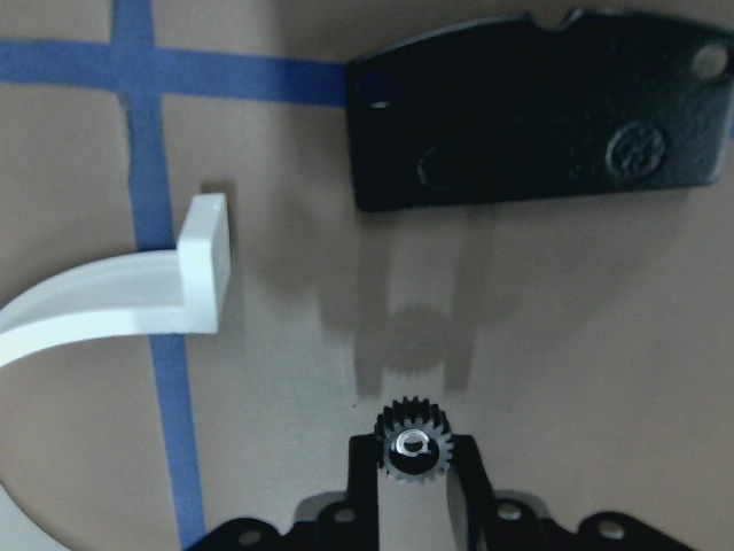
Input: Would you say the bearing gear at (414, 442) sits under 3 inches away from the camera?
A. Yes
B. No
Output: B.
Input: is the flat black plate at (539, 108) nearer to camera compared to the surface at (345, 268)
A. Yes
B. No
Output: A.
Input: Tell me the distance from the camera to the surface at (555, 496).
A. 3.8 inches
B. 7.8 inches
Output: B.
Input: Estimate depth: the surface at (383, 268).
A. 12.5 inches
B. 5.8 inches
Output: B.
Input: Need the closer of the surface at (655, 122) and the surface at (148, 467) to the camera.
A. the surface at (655, 122)
B. the surface at (148, 467)
Output: A.
Input: Find out if the surface at (711, 378) is farther than 20 inches from the camera
A. No
B. Yes
Output: A.
Input: Can you tell how far the surface at (707, 470) is from the camera?
A. 11.4 inches
B. 5.3 inches
C. 7.7 inches
Output: C.
Input: Taking depth into account, what's the distance between the flat black plate at (539, 108) and the surface at (148, 467)?
A. 6.4 inches
B. 9.8 inches
Output: A.
